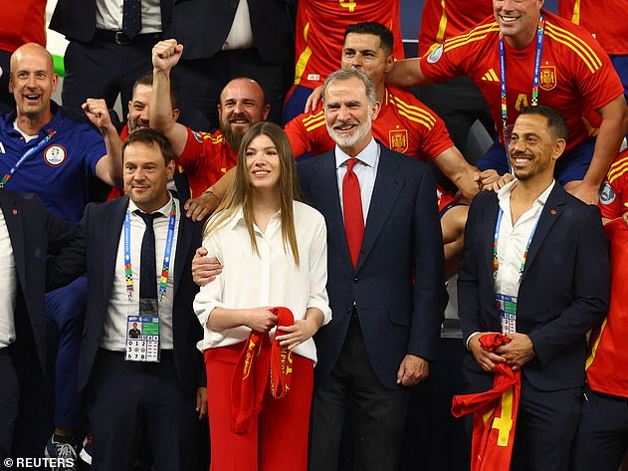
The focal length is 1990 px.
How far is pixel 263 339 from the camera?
737cm

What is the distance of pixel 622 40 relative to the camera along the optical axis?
33.5 feet

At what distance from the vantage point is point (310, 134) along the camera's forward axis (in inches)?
377

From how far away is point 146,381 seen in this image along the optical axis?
8.41 meters

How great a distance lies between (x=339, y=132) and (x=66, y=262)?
56.0 inches

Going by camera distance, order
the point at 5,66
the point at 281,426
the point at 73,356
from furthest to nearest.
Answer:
the point at 5,66 > the point at 73,356 > the point at 281,426

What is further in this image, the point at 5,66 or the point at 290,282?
the point at 5,66

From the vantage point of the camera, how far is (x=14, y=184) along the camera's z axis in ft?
32.4

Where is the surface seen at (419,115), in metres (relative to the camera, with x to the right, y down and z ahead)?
(0.52, -0.60, 9.89)

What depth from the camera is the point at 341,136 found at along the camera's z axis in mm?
8102

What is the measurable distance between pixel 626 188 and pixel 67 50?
4.14 metres

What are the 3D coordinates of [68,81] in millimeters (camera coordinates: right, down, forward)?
(-1451, -911, 11743)

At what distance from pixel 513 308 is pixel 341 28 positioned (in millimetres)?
3513

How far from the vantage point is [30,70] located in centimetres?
993

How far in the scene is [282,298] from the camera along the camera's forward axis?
7500 mm

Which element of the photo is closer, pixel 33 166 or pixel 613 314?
pixel 613 314

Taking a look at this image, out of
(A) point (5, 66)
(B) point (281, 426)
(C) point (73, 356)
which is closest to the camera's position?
(B) point (281, 426)

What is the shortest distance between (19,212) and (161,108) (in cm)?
97

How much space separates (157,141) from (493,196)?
5.12 ft

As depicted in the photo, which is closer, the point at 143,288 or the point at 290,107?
the point at 143,288

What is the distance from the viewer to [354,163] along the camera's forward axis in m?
8.16

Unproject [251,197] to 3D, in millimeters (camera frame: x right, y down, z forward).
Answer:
(-245, -148, 7762)

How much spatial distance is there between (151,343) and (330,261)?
3.00 ft
